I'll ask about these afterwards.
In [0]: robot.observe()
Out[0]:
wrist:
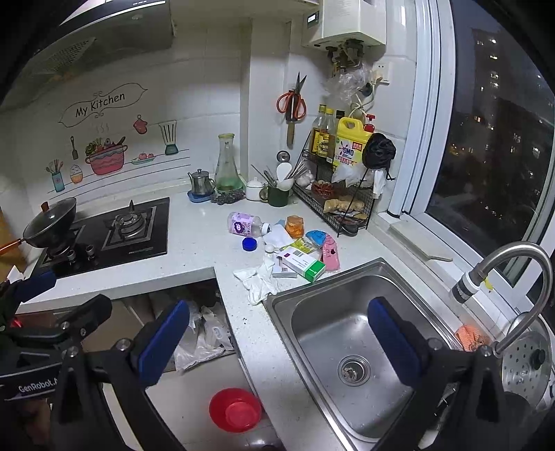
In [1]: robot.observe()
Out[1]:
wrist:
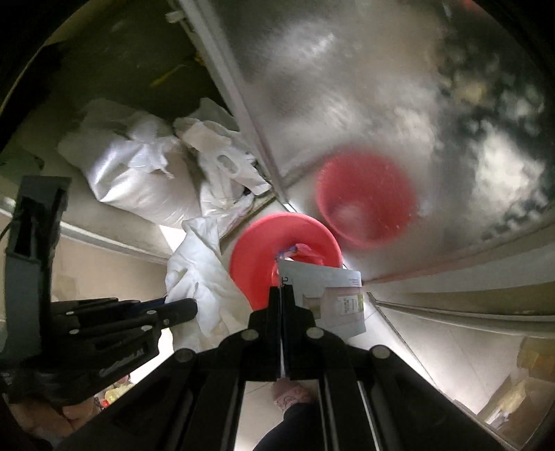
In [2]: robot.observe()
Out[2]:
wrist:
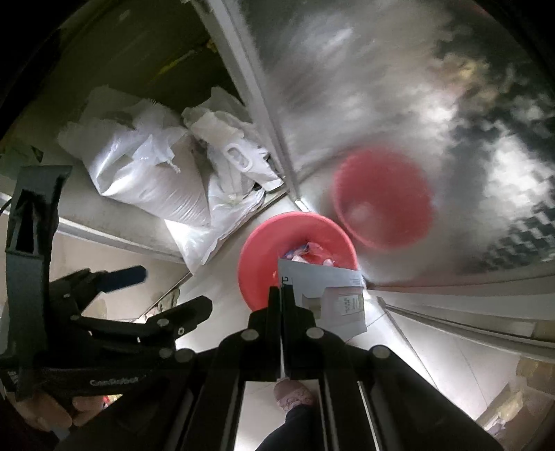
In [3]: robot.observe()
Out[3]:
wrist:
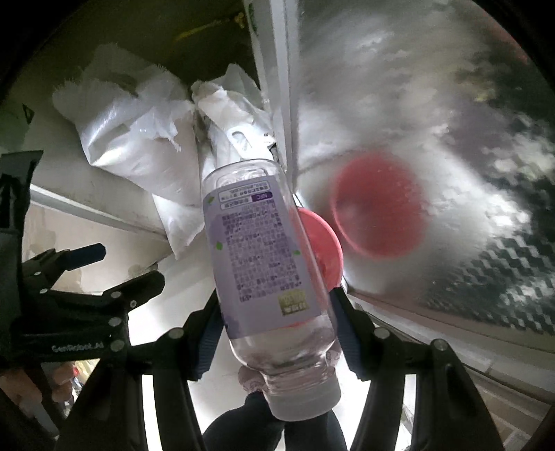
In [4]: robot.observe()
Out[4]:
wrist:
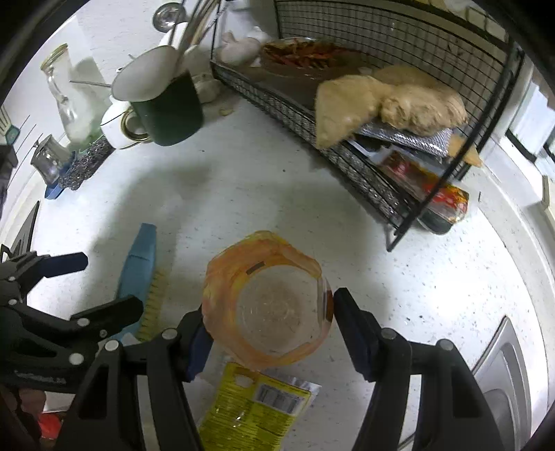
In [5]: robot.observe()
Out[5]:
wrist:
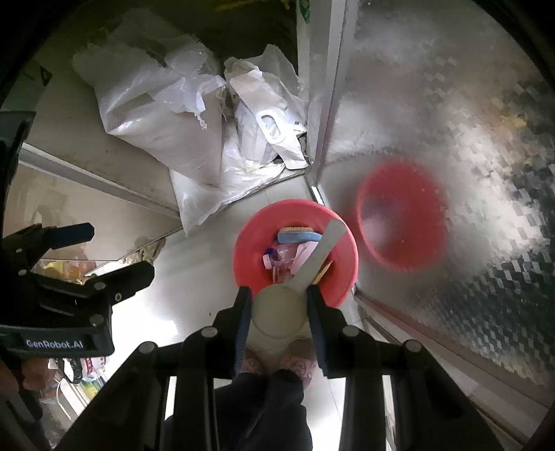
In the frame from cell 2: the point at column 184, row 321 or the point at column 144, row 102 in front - The point at column 184, row 321.
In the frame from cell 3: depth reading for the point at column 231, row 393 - 538 millimetres.
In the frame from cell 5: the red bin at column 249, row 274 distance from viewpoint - 424 millimetres.
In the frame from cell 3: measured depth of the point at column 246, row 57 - 256 millimetres.
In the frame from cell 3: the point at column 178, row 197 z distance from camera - 447 millimetres.
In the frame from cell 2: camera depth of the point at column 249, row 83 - 198 millimetres.
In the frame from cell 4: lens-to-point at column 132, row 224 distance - 194 millimetres.
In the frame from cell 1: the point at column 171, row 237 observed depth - 543 millimetres.
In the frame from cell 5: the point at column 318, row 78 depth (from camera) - 188 millimetres.
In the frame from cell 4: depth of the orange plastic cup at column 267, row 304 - 87 millimetres.
